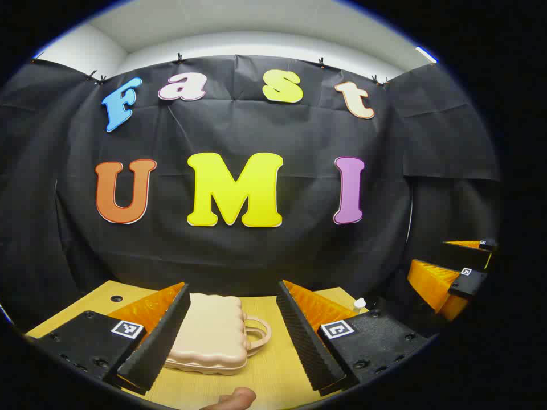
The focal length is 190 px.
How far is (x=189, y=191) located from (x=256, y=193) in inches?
8.90

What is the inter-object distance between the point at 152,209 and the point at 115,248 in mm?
263

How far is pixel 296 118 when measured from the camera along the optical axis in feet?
2.06

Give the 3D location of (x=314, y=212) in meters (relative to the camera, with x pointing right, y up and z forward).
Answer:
(0.150, -0.028, 0.640)

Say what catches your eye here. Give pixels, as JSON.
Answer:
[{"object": "small beige suitcase", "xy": [211, 336]}, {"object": "wooden table", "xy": [268, 370]}]

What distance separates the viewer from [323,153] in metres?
0.65

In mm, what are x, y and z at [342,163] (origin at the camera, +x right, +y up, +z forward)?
(272, 178, 653)

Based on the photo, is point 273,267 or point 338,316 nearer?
point 338,316

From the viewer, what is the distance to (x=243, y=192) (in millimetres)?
586

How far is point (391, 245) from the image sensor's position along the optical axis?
669mm

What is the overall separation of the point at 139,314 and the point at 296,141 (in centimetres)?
67.5

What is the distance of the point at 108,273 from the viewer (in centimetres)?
47.7

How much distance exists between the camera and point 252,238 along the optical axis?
59.6 centimetres

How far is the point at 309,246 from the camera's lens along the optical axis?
0.64 meters

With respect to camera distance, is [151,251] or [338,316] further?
[151,251]

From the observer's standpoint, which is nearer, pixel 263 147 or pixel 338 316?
pixel 338 316

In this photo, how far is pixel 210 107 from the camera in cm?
56.3

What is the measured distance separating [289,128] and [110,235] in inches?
32.98
